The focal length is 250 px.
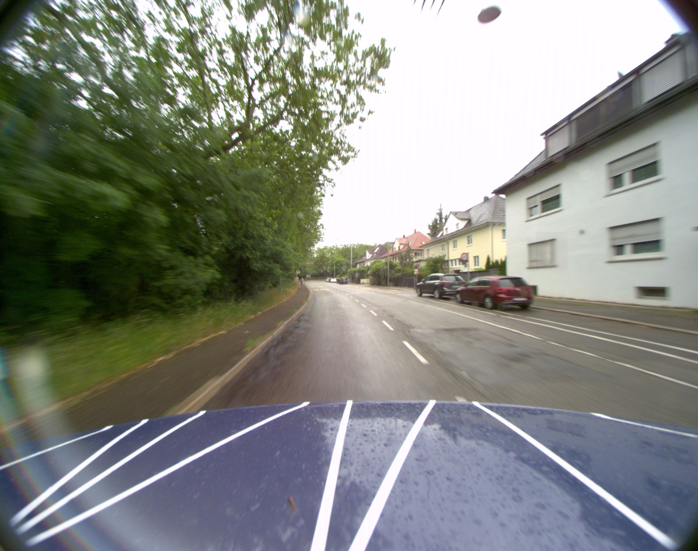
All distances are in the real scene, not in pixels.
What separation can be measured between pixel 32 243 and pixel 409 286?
28.7 m

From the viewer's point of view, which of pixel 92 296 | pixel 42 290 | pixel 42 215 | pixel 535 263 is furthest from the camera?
pixel 535 263

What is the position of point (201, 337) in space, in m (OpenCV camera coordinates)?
(-3.70, 1.47, 6.10)

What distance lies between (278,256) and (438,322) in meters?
7.10

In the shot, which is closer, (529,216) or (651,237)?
(651,237)

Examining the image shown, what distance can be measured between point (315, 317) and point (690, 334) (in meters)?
10.8

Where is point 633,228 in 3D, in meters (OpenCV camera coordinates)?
(11.74, -2.07, 10.16)

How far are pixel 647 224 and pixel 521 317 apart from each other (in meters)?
6.46

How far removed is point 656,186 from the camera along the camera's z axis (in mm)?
9353

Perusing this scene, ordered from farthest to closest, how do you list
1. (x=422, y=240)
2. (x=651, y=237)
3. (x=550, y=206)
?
(x=422, y=240) → (x=550, y=206) → (x=651, y=237)

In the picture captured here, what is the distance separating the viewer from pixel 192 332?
557cm

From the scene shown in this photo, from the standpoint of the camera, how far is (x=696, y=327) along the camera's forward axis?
6.55m

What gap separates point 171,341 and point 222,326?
2280mm

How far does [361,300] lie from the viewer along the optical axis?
1706 cm

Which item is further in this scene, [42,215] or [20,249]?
[20,249]

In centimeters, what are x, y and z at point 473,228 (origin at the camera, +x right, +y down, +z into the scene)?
(1533, -623, 3045)

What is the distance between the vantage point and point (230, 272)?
12.0 m

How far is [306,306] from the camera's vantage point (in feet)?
45.2

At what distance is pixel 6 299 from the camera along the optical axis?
4.49m

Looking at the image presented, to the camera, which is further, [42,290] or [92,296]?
[92,296]

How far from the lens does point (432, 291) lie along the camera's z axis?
642 inches

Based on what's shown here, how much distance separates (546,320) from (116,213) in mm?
11584

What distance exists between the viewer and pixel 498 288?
33.5ft
